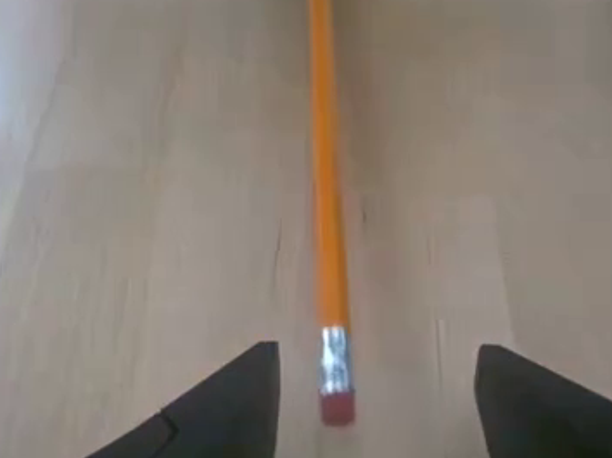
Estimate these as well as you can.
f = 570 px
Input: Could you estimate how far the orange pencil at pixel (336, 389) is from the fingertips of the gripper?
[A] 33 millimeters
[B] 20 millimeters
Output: B
